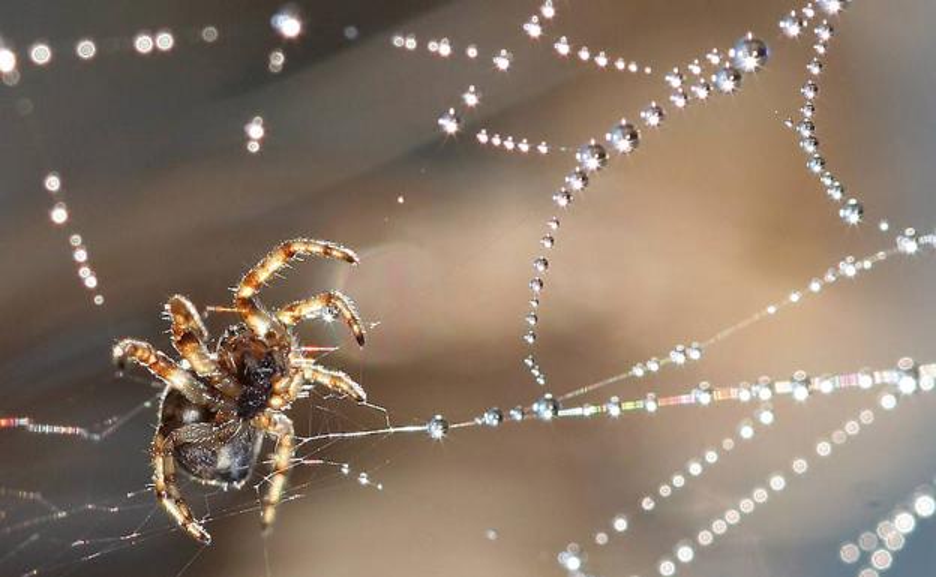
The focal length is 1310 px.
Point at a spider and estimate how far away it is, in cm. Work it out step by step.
Pixel: (237, 385)
Edge pixels: (168, 514), (321, 242)
Apparent span = √((321 − 168)² + (514 − 242)²) = 312 px
Actual span ≈ 1.2 cm
Distance = focal length × actual span / apparent span = 1310 × 1.2 / 312 = 5.0 cm
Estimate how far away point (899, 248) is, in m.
0.062
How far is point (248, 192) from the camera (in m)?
0.066
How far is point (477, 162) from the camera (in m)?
0.068
